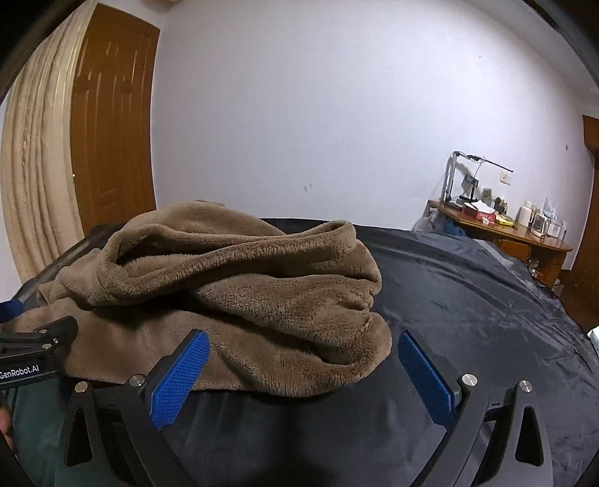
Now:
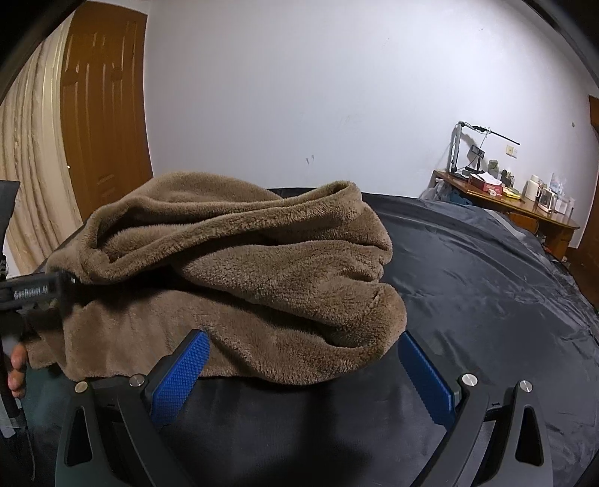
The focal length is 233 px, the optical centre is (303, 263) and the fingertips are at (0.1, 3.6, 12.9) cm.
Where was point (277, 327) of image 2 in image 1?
[281, 347]
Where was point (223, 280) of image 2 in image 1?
[237, 305]
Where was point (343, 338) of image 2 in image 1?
[338, 357]
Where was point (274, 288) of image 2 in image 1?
[282, 314]
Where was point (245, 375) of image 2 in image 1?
[250, 389]
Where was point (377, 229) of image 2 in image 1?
[369, 262]
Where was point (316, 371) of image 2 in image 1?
[314, 384]
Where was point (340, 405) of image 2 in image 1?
[335, 416]
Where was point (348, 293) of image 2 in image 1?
[343, 320]
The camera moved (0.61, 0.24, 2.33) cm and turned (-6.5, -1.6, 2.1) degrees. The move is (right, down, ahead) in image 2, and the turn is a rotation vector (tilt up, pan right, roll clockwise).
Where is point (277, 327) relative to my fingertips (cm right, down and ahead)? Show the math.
Match in image 1: (281, 347)
Lens distortion: small
Without the rotation = (281, 347) rotated by (6.5, 1.6, -2.1) degrees = (291, 319)
Parallax in x = 291 - 277 = 14 px
Pixels from centre = 291 - 303 = -12 px
Depth = (focal length · move right - pixels from centre · move ahead) / parallax = (233 · 0.61 - (-12) · 2.33) / 14 = (142.13 - (-27.96)) / 14 = 170.09 / 14 = 12.1 cm
Right of the camera = (x - centre x) · depth / focal length = (277 - 303) · 12.1 / 233 = -1.4 cm
Down from the camera = (y - centre y) · depth / focal length = (327 - 263) · 12.1 / 233 = 3.3 cm
From the fingertips = (right, down, depth) - fingertips = (-1.4, 3.3, 12.1) - (0.1, 3.6, 12.9) = (-1.5, -0.3, -0.8) cm
Would the fingertips close on that exact spot? yes
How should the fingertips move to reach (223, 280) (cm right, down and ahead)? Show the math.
Match in image 1: (237, 305)
Lens distortion: small
Without the rotation = (237, 305) rotated by (6.5, 1.6, -2.1) degrees = (246, 280)
Parallax in x = 246 - 223 = 23 px
Pixels from centre = 246 - 303 = -57 px
Depth = (focal length · move right - pixels from centre · move ahead) / parallax = (233 · 0.61 - (-57) · 2.33) / 23 = (142.13 - (-132.81)) / 23 = 274.94 / 23 = 12.0 cm
Right of the camera ≈ -4.3 cm
Down from the camera ≈ 0.9 cm
From the fingertips = (right, down, depth) - fingertips = (-4.3, 0.9, 12.0) - (0.1, 3.6, 12.9) = (-4.4, -2.7, -0.9) cm
Would the fingertips close on that exact spot? no
